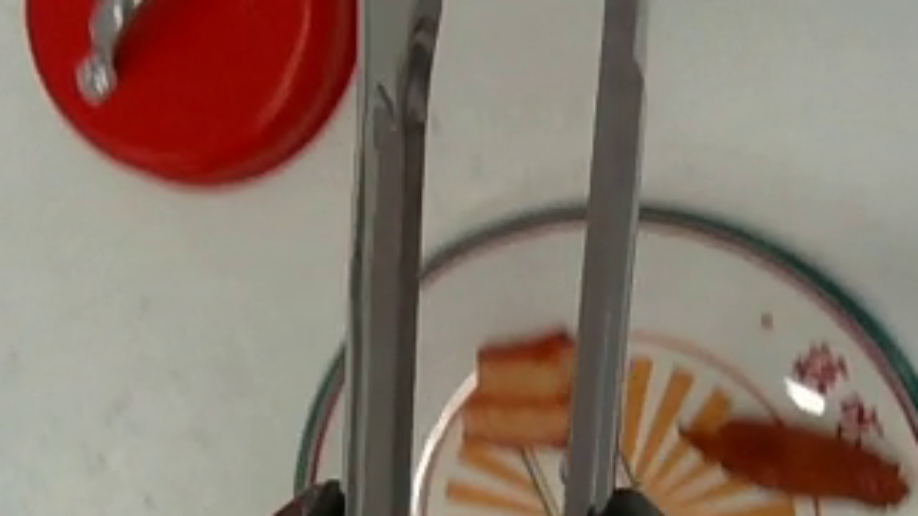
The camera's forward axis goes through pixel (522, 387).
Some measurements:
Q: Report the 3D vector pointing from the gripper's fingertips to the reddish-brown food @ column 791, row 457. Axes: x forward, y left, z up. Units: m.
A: (0.175, -0.084, -0.004)
